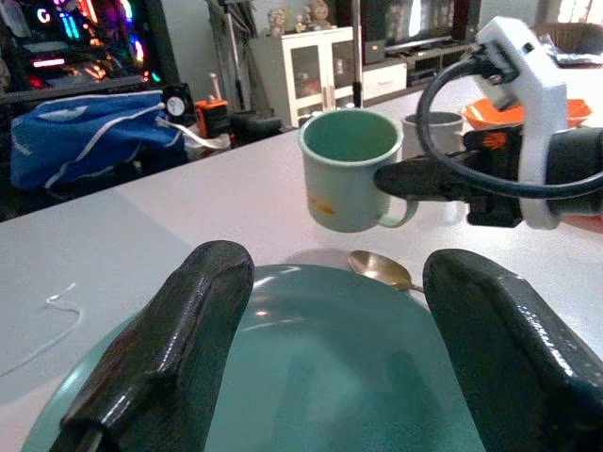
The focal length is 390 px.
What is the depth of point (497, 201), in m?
0.22
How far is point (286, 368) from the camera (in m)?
0.24
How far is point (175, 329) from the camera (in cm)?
6.3
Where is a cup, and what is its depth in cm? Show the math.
Position in the image: (349, 143)
Opposite edges: (348, 109), (365, 229)
Span in pixels = sqrt((365 - 348)**2 + (229 - 109)**2) = 121 px
Real span ~ 10.5 cm
Distance = focal length * real span / span in pixels = 390 * 10.5 / 121 = 33.8 cm
